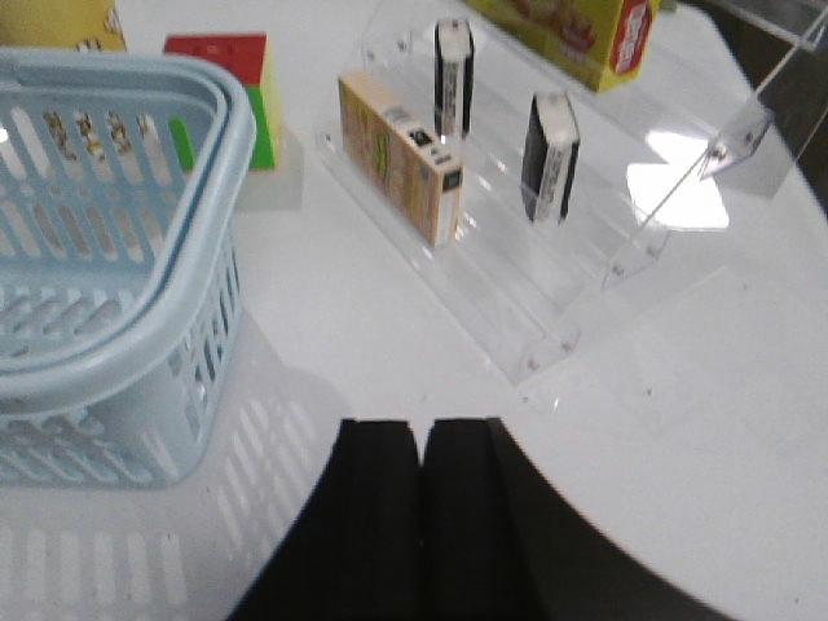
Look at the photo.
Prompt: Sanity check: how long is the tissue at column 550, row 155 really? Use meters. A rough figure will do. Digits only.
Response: 0.08

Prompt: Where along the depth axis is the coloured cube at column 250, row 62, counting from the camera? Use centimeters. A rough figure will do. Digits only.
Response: 54

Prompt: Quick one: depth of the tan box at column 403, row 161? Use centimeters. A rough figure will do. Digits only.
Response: 50

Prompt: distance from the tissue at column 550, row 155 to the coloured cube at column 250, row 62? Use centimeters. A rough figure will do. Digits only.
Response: 29

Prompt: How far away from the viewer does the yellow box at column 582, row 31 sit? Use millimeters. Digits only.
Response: 418

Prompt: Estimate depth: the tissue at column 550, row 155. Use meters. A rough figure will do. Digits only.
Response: 0.40

